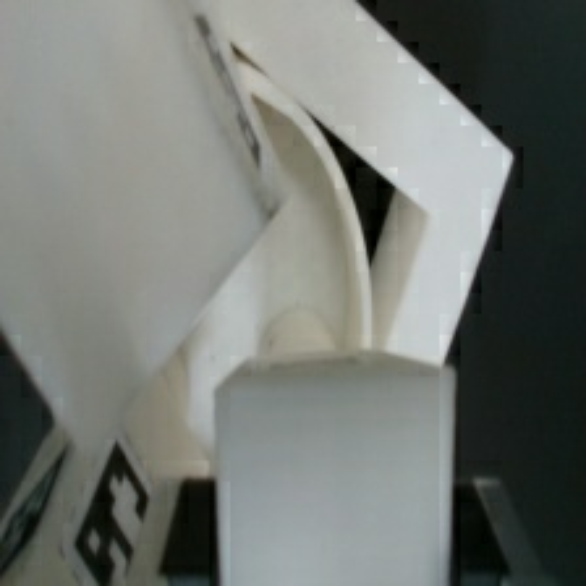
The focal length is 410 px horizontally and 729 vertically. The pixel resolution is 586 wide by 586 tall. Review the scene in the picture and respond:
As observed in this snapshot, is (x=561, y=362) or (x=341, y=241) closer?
(x=341, y=241)

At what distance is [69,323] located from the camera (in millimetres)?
62

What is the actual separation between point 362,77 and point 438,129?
2.6cm

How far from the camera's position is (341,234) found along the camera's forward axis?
0.144m

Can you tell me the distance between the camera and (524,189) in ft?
0.547

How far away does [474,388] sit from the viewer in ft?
0.600

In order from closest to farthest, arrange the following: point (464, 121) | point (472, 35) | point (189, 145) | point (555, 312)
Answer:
point (189, 145)
point (464, 121)
point (472, 35)
point (555, 312)

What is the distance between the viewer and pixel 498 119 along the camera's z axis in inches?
6.27

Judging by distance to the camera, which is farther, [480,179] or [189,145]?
[480,179]

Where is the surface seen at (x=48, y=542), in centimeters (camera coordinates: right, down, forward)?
(-5.2, 3.0, 8.7)

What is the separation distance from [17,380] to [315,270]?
0.115 meters

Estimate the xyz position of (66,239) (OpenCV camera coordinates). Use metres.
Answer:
(-0.033, -0.004, 0.060)

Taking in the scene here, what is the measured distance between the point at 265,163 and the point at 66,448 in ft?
0.221

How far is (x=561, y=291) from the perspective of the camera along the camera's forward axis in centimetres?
17.8

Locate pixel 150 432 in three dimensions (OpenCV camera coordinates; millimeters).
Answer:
(-42, 23, 118)

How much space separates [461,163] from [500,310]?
6.4cm

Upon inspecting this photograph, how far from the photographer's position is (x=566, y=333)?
0.600 feet

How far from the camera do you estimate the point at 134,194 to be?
0.059 m

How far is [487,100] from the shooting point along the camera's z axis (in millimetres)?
157

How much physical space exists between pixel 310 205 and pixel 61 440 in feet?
0.286

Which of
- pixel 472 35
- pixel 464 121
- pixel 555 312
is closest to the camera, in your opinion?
pixel 464 121

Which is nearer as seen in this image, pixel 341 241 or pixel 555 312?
pixel 341 241
